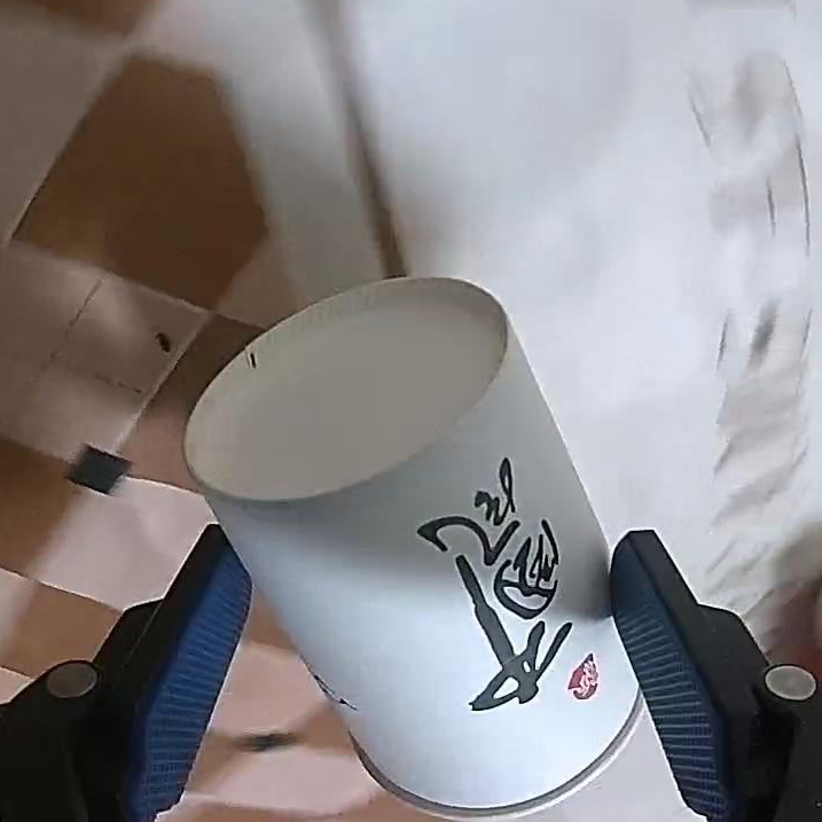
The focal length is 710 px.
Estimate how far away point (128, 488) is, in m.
0.18
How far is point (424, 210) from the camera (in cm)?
15.3
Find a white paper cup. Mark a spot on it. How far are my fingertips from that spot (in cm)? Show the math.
Where the fingertips would meet: at (436, 552), depth ≈ 12.9 cm
White paper cup: at (380, 458), depth ≈ 8.5 cm
Ahead = object depth - fingertip depth = 8.5 - 12.9 = -4.4 cm
Right of the fingertips ≈ -0.7 cm
Down from the fingertips ≈ -2.4 cm
Total distance = sqrt(ahead^2 + right^2 + down^2) = sqrt((-4.4)^2 + (-0.7)^2 + (-2.4)^2) = 5.1 cm
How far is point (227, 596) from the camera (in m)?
0.10
